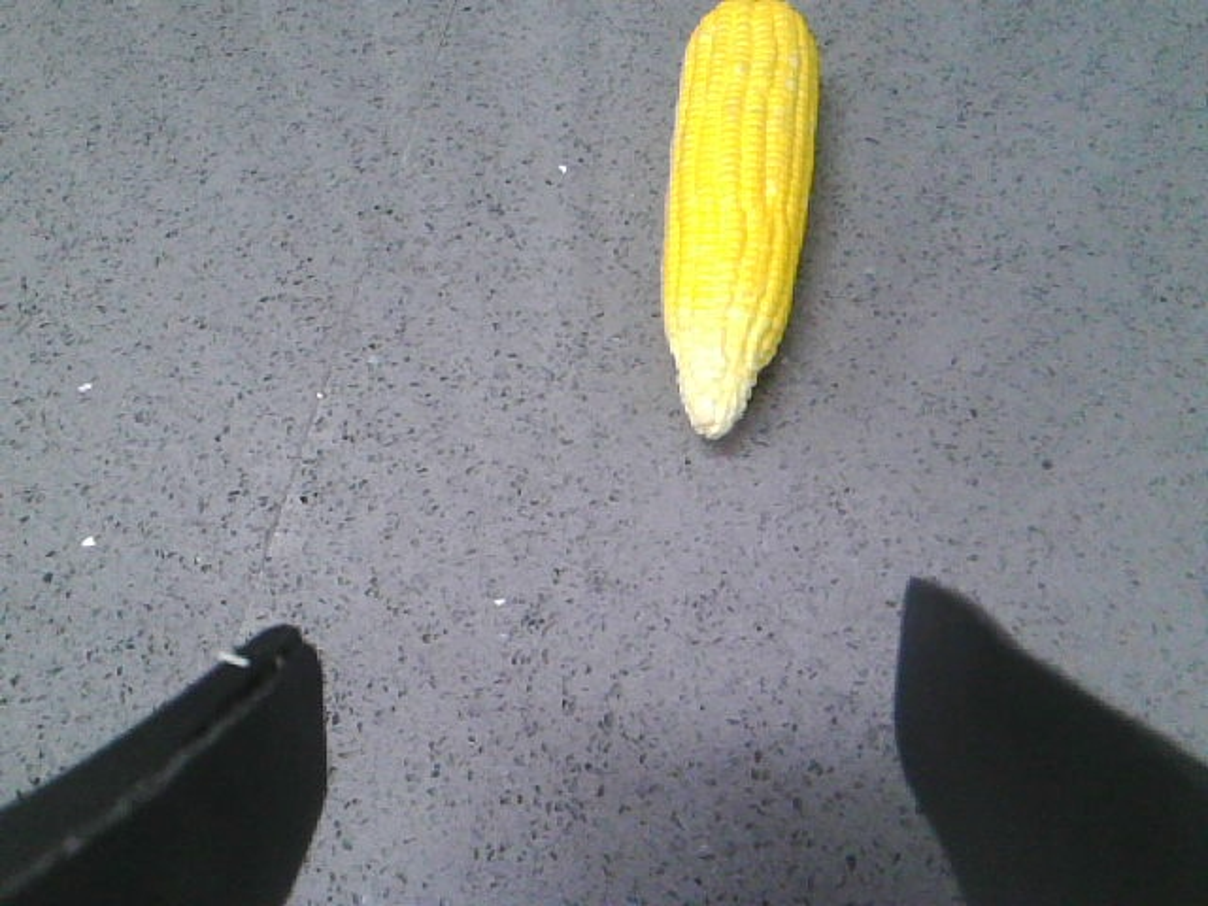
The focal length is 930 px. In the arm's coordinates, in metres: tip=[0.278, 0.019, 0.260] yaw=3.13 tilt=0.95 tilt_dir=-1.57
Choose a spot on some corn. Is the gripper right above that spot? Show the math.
Corn: pixel (752, 70)
Going straight down, the gripper lands at: (634, 878)
Offset right in the image ~ 0.050 m
Offset up in the image ~ 0.250 m
Image right, in the arm's axes = (cos(yaw), sin(yaw)) = (cos(3.13), sin(3.13)) = (-1.000, 0.012)
Image up, in the arm's axes = (-sin(yaw), cos(yaw)) = (-0.012, -1.000)
Move = offset right * image right + offset up * image up = 0.050 * (-1.000, 0.012) + 0.250 * (-0.012, -1.000) = (-0.053, -0.249) m
New position = tip + move = (0.278, 0.019) + (-0.053, -0.249) = (0.225, -0.230) m
Length of the move = sqrt((-0.053)**2 + (-0.249)**2) = 0.255 m
Lined up (within 0.02 m)? 0.255 >= 0.02, so no
